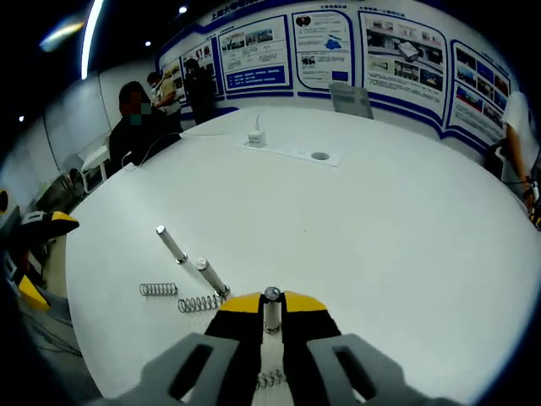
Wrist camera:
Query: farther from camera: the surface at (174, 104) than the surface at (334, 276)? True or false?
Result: True.
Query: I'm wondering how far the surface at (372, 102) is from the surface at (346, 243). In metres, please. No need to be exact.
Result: About 2.0 m.
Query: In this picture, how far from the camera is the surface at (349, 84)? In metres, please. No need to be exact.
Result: About 1.5 m.
